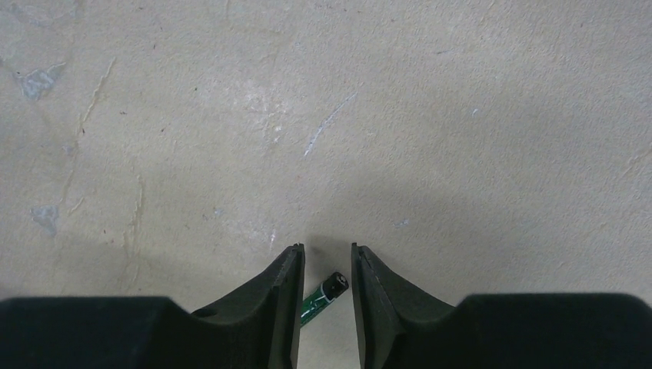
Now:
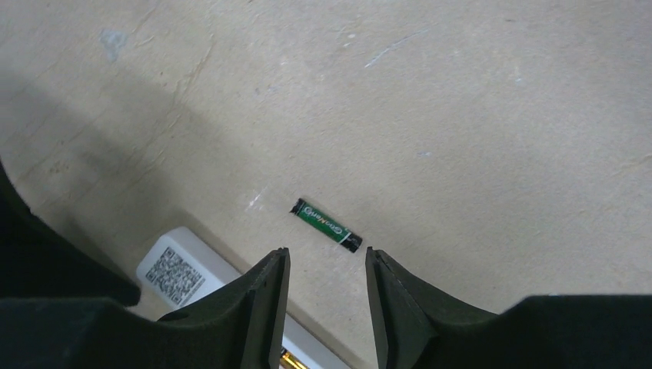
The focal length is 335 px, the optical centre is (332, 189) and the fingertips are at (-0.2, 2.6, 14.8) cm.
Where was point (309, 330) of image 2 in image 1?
out of view
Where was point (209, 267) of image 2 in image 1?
out of view
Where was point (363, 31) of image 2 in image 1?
[288, 120]
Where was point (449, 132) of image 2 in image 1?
[420, 192]
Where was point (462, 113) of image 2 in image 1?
[427, 167]
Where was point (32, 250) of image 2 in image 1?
out of view
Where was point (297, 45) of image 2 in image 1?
[226, 158]
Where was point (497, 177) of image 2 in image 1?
[492, 221]
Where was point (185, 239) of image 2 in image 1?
out of view
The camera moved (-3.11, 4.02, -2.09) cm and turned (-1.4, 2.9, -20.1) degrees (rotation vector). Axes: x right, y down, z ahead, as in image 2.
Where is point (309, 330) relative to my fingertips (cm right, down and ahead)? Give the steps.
Match in image 1: out of view, so can't triangulate
Estimated depth ≈ 20.7 cm
Right of the camera = (x - centre x) * depth / focal length = (309 - 332) * 20.7 / 335 = -1.4 cm
Down from the camera = (y - centre y) * depth / focal length = (330 - 189) * 20.7 / 335 = 8.7 cm
From the fingertips = (right, down, depth) - fingertips = (-1.4, 8.7, 20.7) - (-0.2, 2.6, 14.8) = (-1.2, 6.1, 5.9) cm
If I closed now, would that point be between the fingertips? no
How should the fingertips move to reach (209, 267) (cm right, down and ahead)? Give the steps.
Match in image 1: out of view, so can't triangulate
Estimated depth ≈ 18.7 cm
Right of the camera = (x - centre x) * depth / focal length = (209 - 332) * 18.7 / 335 = -6.9 cm
Down from the camera = (y - centre y) * depth / focal length = (267 - 189) * 18.7 / 335 = 4.4 cm
From the fingertips = (right, down, depth) - fingertips = (-6.9, 4.4, 18.7) - (-0.2, 2.6, 14.8) = (-6.7, 1.8, 3.9) cm
If I closed now, would that point be between the fingertips? no
